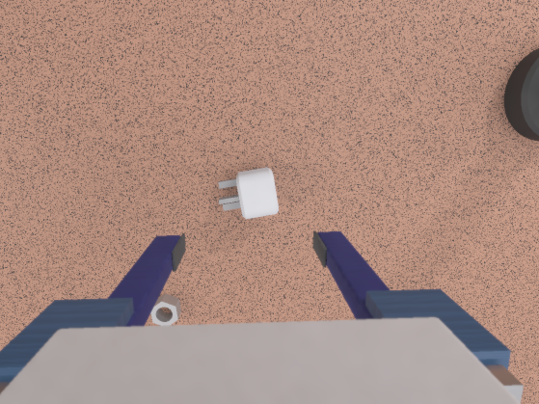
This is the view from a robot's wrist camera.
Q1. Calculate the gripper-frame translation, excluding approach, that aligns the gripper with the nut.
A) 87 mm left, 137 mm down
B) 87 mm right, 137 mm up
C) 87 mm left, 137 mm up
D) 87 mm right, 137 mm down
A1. A

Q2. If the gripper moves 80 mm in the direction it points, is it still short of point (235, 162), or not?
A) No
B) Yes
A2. B

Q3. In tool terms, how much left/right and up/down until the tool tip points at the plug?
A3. 3 mm right, 1 mm up.

